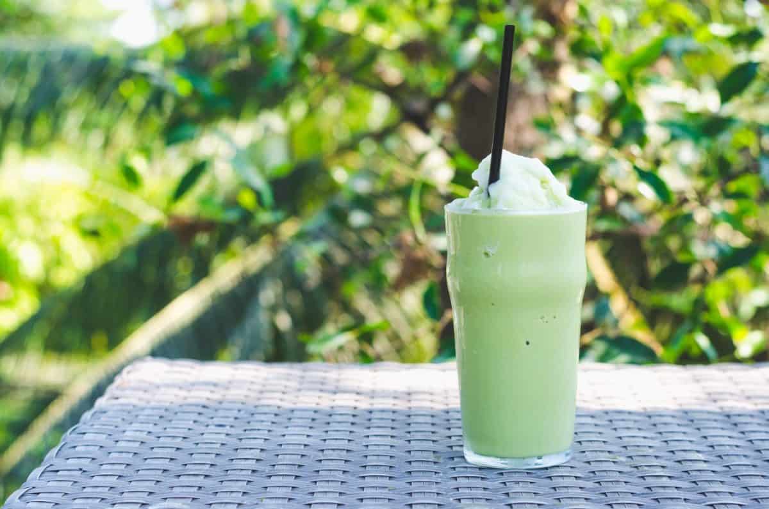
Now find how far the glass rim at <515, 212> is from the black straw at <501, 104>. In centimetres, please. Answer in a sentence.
The straight-line distance between the black straw at <501, 104> and the glass rim at <515, 212> is 6.4 centimetres.

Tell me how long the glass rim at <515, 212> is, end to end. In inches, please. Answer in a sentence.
The estimate for the length of the glass rim at <515, 212> is 3.3 inches.

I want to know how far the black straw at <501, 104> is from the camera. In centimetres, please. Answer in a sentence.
The black straw at <501, 104> has a depth from the camera of 78.4 centimetres.

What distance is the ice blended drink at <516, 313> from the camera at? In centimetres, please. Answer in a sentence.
The ice blended drink at <516, 313> has a depth from the camera of 80.4 centimetres.

